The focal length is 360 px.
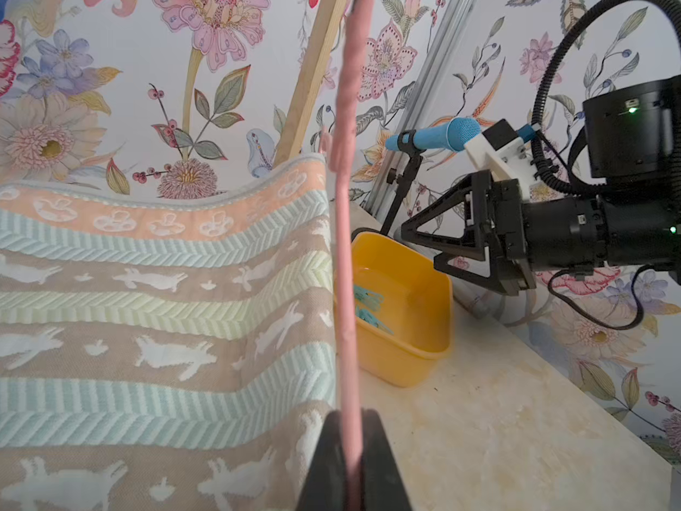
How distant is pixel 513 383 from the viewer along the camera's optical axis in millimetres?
539

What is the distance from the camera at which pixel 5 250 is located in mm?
262

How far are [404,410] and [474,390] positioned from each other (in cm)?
12.9

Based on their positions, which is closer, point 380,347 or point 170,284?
point 170,284

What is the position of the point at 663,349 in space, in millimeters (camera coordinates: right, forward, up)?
(520, 577, -139)

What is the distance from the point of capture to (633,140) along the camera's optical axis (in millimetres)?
234

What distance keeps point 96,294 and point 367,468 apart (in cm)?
24.2

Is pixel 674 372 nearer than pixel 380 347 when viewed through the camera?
No

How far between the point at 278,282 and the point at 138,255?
4.90 inches

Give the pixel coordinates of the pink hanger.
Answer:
[347,189]

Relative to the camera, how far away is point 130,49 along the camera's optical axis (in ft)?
1.460

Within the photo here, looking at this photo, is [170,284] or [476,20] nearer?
[170,284]

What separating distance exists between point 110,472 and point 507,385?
495 millimetres

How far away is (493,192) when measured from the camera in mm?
285

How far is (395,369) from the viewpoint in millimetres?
427

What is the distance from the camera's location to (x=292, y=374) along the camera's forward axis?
7.55 inches

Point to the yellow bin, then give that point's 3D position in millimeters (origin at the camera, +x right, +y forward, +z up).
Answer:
(401,353), at (69, 411, -100)

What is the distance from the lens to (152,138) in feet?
1.711

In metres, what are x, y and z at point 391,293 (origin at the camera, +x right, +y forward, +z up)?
(0.084, 0.599, -0.055)
